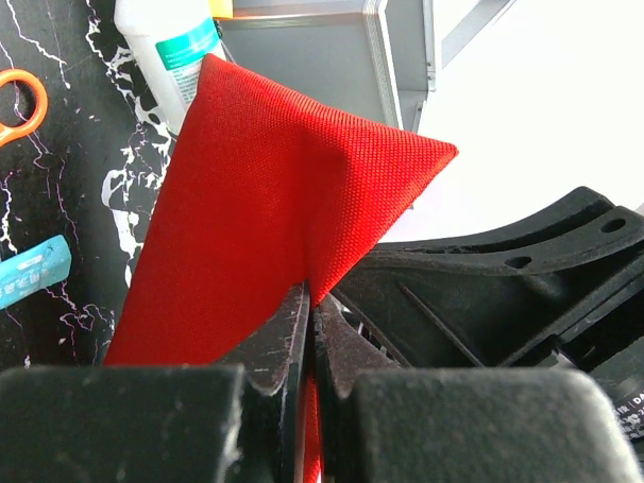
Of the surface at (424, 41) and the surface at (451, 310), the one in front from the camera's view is the surface at (451, 310).
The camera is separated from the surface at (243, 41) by 0.267 metres.
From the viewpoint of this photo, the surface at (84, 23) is 0.189 metres away.
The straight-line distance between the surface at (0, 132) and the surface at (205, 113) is 0.079 metres.
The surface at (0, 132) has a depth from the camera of 0.159 metres.
